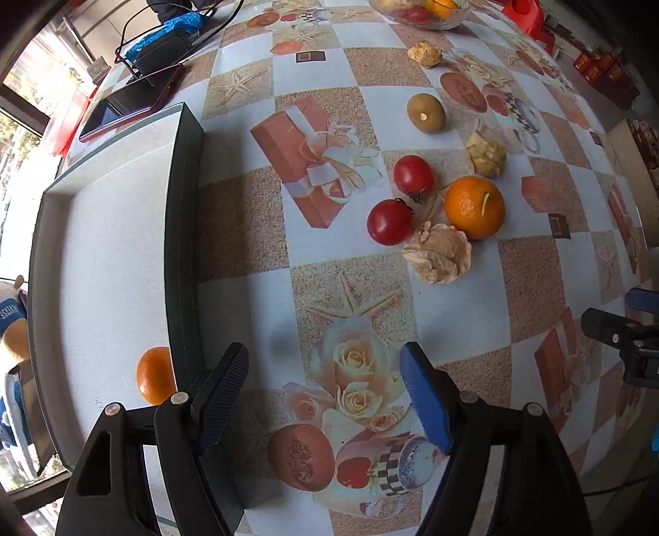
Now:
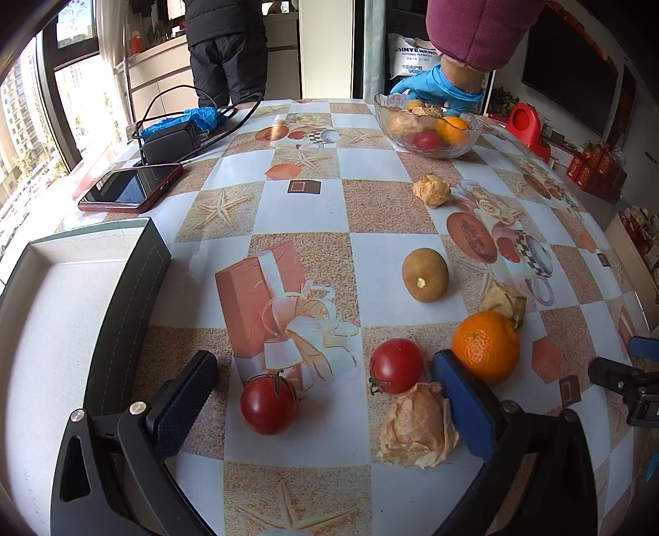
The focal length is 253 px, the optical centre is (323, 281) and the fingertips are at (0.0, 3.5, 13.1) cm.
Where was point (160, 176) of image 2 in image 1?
[158, 82]
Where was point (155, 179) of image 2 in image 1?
[154, 86]
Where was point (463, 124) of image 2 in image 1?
[451, 3]
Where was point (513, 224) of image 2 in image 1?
[502, 87]
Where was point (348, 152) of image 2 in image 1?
[343, 26]
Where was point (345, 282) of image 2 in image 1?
[362, 121]
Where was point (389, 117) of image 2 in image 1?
out of view
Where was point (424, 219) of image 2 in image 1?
[420, 76]
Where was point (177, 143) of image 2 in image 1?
[171, 48]
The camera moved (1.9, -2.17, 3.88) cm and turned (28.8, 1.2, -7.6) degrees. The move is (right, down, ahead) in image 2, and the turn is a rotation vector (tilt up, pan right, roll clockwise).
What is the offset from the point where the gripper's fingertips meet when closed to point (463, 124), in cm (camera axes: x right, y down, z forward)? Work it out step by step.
In image 1: (451, 3)
Lens distortion: too large to triangulate
Estimated depth ≈ 19.2 cm
Right of the camera ≈ 14.2 cm
Down from the camera ≈ -16.0 cm
Offset = (right, down, depth) − fingertips = (14.2, -16.0, 19.2) − (0.0, 3.5, 13.1) = (14.2, -19.5, 6.1) cm
Between the fingers? no
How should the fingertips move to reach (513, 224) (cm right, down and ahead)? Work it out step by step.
In image 1: (502, 87)
Lens distortion: too large to triangulate
Estimated depth ≈ 17.2 cm
Right of the camera ≈ 16.7 cm
Down from the camera ≈ -4.9 cm
Offset = (right, down, depth) − fingertips = (16.7, -4.9, 17.2) − (0.0, 3.5, 13.1) = (16.7, -8.4, 4.1) cm
Between the fingers? no
